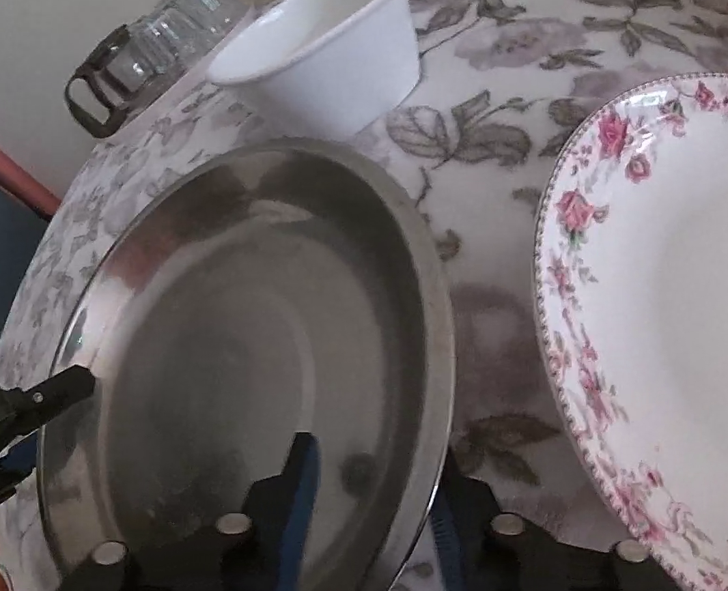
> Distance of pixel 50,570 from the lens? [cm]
17.3 centimetres
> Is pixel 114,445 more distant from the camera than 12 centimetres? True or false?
true
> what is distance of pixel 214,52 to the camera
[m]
0.388 metres
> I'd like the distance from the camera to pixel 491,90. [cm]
18.2 centimetres
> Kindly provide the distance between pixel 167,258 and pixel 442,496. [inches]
7.7 inches
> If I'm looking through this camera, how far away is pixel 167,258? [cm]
21.8 centimetres
